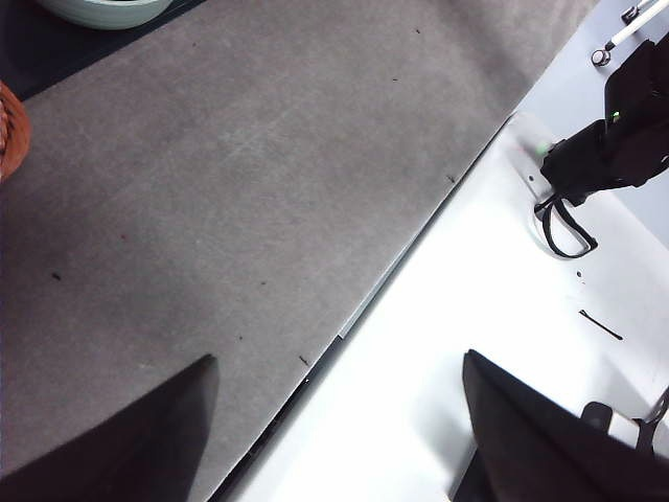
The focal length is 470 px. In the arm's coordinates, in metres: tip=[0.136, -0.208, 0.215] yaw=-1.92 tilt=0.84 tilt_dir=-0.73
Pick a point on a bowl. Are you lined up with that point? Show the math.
Bowl: at (117, 16)
Spot straight below the gripper: (222, 420)
Error right in the image ≈ -0.097 m
Error up in the image ≈ 0.236 m
Image right, in the arm's axes = (cos(yaw), sin(yaw)) = (cos(-1.92), sin(-1.92)) = (-0.342, -0.940)
Image up, in the arm's axes = (-sin(yaw), cos(yaw)) = (0.940, -0.342)
Move = error right * image right + error up * image up = -0.097 * (-0.342, -0.940) + 0.236 * (0.940, -0.342) = (0.255, 0.010) m
New position = tip + move = (0.136, -0.208) + (0.255, 0.010) = (0.391, -0.198) m
Length of the move = sqrt(0.255^2 + 0.010^2) = 0.255 m
Lined up (within 0.02 m)? 0.255 >= 0.02, so no
